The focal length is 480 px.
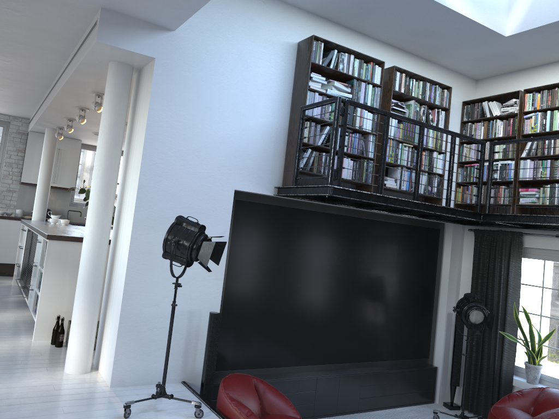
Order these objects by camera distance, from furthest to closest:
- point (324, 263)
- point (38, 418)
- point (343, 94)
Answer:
point (324, 263), point (343, 94), point (38, 418)

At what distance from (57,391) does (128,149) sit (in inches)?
89.9

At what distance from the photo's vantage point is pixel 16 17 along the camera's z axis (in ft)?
15.4

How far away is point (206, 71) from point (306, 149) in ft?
4.26

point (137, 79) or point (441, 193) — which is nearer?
point (137, 79)

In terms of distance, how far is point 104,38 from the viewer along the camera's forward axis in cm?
426

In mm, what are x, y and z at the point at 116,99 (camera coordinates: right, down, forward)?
(-1594, -883, 4715)

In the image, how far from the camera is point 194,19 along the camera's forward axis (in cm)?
471

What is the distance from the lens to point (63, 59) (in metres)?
5.88

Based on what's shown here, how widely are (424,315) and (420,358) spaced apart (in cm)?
57

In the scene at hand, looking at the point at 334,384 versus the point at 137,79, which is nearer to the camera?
the point at 137,79

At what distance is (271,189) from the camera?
5.14 meters

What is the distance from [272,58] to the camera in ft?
17.0

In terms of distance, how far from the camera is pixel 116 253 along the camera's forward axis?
4.73m

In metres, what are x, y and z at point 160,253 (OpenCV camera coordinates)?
(-1.11, 0.60, 4.51)

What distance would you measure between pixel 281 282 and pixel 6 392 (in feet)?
8.90

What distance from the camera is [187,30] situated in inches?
184

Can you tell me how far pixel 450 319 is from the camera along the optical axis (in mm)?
6626

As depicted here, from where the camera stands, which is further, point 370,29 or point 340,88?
point 370,29

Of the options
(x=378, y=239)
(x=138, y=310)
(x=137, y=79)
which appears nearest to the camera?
(x=138, y=310)

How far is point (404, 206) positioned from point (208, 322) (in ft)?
7.46

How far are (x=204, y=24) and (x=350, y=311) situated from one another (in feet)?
12.0

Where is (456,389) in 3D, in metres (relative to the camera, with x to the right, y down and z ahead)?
(2.40, 2.70, 6.56)
